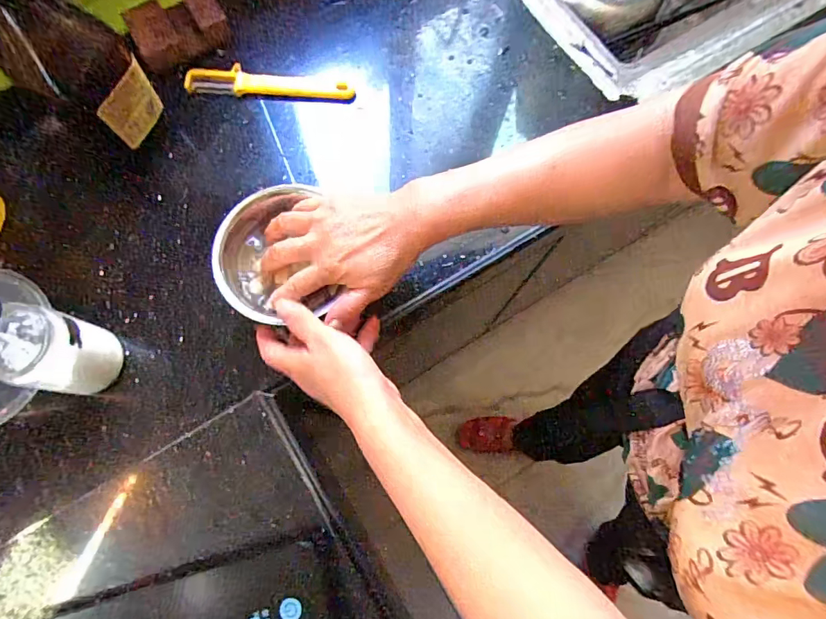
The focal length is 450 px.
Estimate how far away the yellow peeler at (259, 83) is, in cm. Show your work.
Edges: (184, 76), (356, 91)
Real size: about 18.6 cm
Apparent size = sqrt((356 - 184)^2 + (91 - 76)^2) = 173 px
Distance from the camera = focal length * real size / apparent size = 450 * 18.6 / 173 = 48.4 cm
